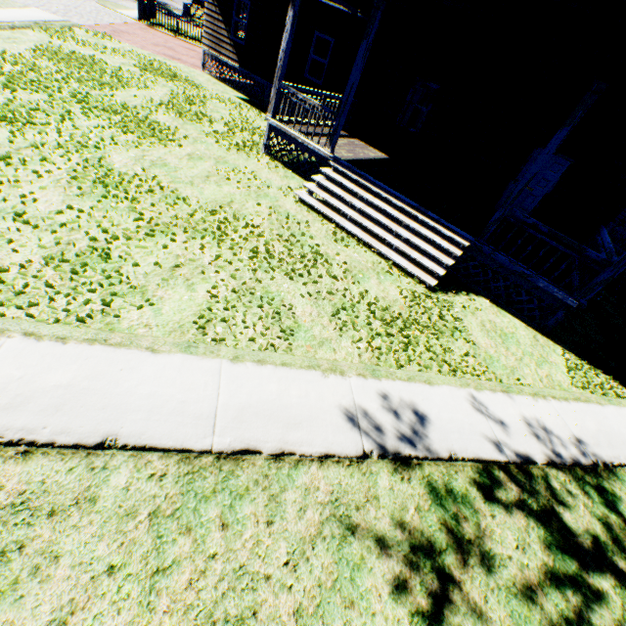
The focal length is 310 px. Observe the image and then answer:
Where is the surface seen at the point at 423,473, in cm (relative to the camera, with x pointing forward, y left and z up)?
(377, -133, -194)

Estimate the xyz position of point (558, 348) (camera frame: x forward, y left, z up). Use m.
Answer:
(7.45, -5.83, -0.85)

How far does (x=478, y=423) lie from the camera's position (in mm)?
4699

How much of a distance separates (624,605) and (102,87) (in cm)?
1601

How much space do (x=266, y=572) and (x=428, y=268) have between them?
6.66m

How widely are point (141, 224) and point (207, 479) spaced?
4.66 metres

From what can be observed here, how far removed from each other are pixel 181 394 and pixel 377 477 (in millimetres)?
2399

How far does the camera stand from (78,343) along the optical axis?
3547mm

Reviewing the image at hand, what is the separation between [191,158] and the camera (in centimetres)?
844

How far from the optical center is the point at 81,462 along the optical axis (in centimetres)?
276

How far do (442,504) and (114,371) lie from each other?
13.1 ft

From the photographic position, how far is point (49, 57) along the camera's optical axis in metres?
10.5

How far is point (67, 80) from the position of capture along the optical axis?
9508mm

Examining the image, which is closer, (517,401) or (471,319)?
(517,401)

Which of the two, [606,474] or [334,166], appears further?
[334,166]

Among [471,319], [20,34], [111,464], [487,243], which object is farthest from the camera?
[20,34]

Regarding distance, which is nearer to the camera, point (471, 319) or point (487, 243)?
point (471, 319)

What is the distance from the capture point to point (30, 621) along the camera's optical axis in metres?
2.06

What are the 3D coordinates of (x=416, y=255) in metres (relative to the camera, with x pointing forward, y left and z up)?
(7.72, -2.54, 1.41)

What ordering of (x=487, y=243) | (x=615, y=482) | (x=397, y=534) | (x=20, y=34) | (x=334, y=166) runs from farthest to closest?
(x=20, y=34) → (x=334, y=166) → (x=487, y=243) → (x=615, y=482) → (x=397, y=534)

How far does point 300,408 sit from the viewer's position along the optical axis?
3.88 meters

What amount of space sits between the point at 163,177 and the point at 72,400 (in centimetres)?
580

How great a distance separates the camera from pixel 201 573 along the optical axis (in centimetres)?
249
